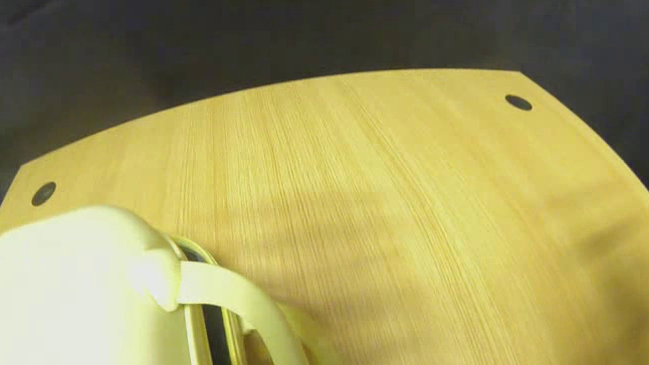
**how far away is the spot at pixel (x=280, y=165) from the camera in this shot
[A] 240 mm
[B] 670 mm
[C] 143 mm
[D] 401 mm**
[D] 401 mm

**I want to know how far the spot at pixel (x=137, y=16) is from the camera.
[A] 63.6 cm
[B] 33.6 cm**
[B] 33.6 cm

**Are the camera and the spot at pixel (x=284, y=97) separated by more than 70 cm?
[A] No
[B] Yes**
[A] No

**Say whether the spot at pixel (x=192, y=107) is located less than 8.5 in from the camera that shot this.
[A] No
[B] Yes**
[A] No

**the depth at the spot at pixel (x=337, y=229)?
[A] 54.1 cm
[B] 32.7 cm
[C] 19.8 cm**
[B] 32.7 cm

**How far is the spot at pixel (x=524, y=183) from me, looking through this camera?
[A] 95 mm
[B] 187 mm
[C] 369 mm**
[C] 369 mm

